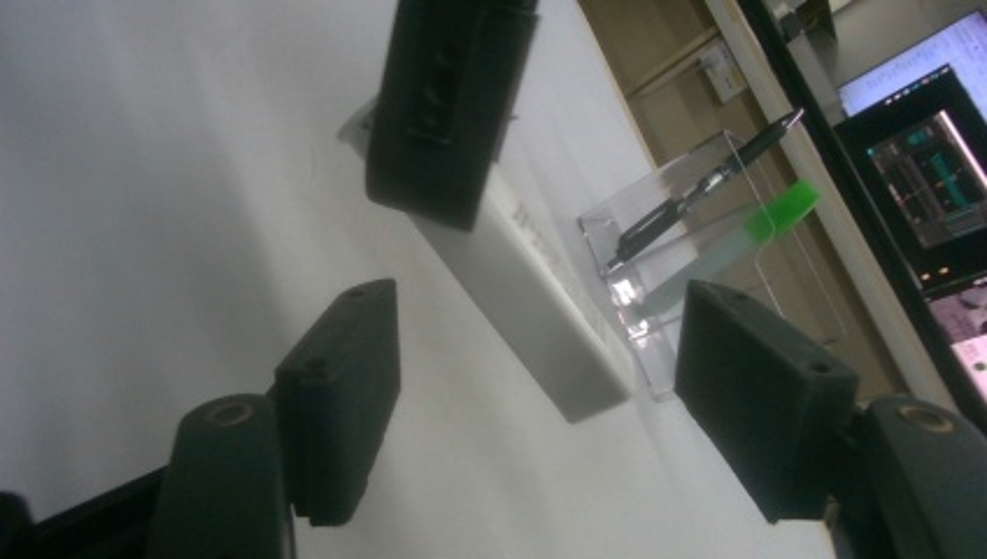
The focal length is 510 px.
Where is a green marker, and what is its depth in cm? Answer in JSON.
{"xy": [771, 220], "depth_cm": 28.6}
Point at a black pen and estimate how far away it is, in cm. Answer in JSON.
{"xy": [666, 215], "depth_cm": 29.3}
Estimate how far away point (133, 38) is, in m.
0.157
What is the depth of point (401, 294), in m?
0.194
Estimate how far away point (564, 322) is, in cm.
11.5
